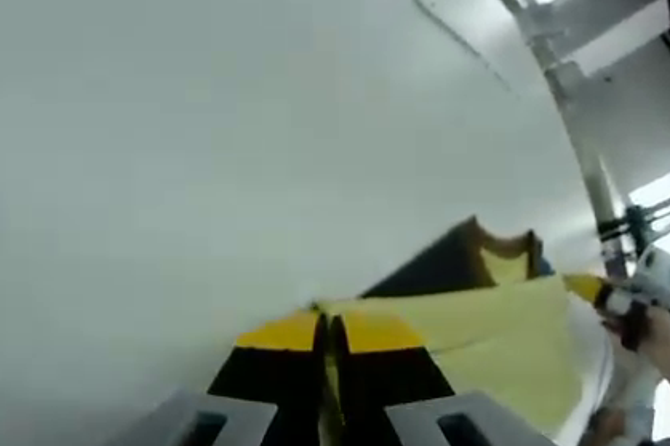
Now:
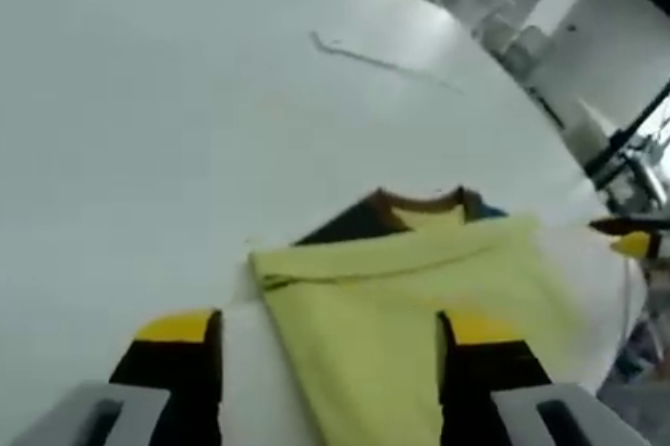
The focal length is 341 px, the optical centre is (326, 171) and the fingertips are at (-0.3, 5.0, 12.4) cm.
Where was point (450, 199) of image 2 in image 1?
[520, 243]
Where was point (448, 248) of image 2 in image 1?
[515, 309]
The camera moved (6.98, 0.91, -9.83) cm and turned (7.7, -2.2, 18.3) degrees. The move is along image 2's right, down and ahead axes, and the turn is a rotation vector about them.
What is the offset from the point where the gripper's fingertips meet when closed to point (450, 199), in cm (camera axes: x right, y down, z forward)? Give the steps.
In image 1: (520, 243)
Lens distortion: too large to triangulate
Depth by eye ≈ 35.5 cm
Right of the camera ≈ 13.5 cm
Down from the camera ≈ 3.1 cm
Offset = (right, down, depth) − fingertips = (13.5, 3.1, 35.5) − (-0.3, 5.0, 12.4) = (13.8, -1.9, 23.1) cm
Between the fingers? no
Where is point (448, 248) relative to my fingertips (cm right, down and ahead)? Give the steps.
In image 1: (515, 309)
Lens distortion: too large to triangulate
Depth by eye ≈ 29.6 cm
Right of the camera ≈ 11.3 cm
Down from the camera ≈ 7.2 cm
Offset = (right, down, depth) − fingertips = (11.3, 7.2, 29.6) − (-0.3, 5.0, 12.4) = (11.6, 2.2, 17.2) cm
Between the fingers? no
